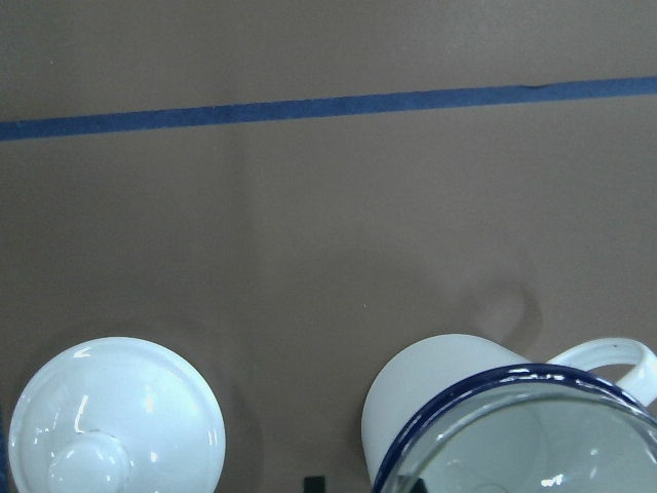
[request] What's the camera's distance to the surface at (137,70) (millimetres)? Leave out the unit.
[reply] 253
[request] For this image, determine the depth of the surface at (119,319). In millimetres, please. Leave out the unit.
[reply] 255
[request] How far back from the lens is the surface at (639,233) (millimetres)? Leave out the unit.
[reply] 262
